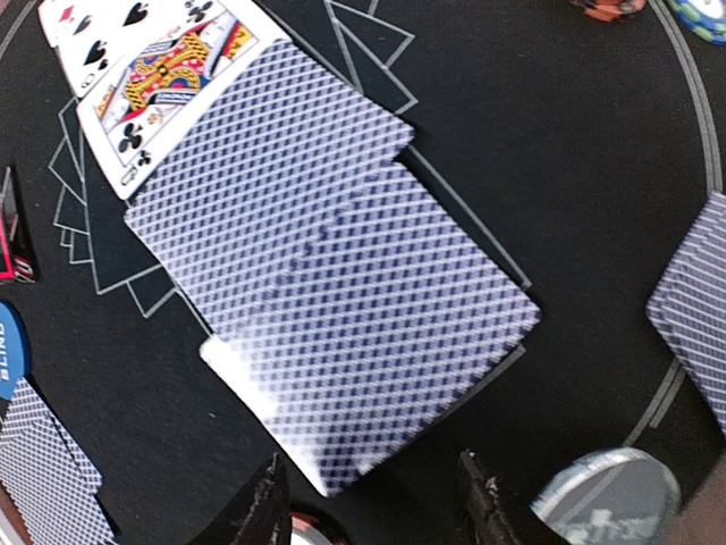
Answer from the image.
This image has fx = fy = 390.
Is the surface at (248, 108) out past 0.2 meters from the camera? no
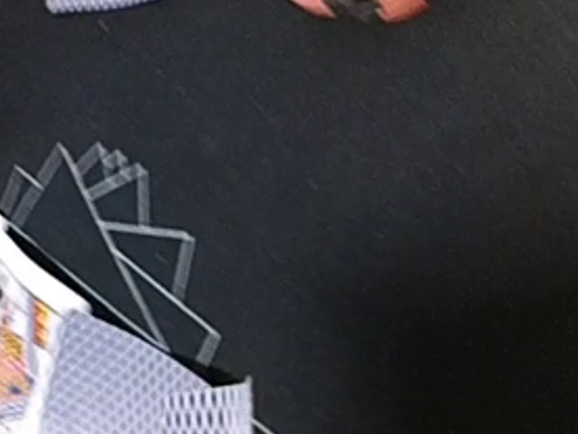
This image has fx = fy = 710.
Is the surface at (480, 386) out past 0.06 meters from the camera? yes
